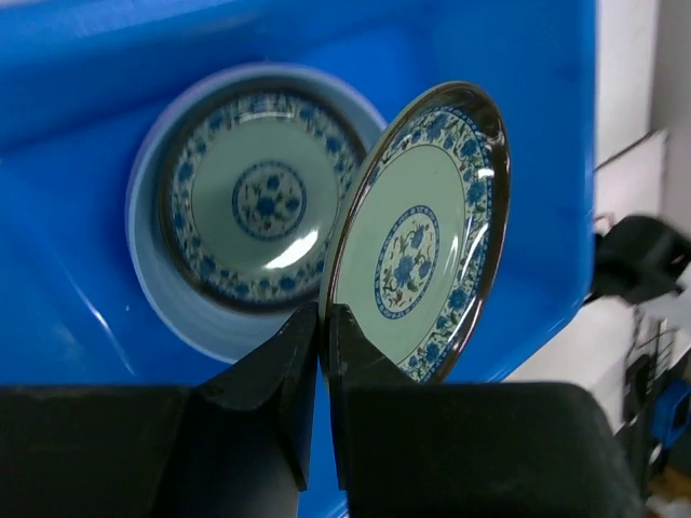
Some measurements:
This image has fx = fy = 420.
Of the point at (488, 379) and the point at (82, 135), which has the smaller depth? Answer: the point at (82, 135)
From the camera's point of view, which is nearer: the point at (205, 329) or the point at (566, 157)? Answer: the point at (205, 329)
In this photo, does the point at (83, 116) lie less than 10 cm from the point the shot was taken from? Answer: no
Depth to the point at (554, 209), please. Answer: ~34.9 cm
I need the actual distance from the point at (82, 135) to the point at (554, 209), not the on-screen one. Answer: ~34.3 cm
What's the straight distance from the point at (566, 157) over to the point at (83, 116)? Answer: ~32.8 cm
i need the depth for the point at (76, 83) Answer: ~16.7 cm
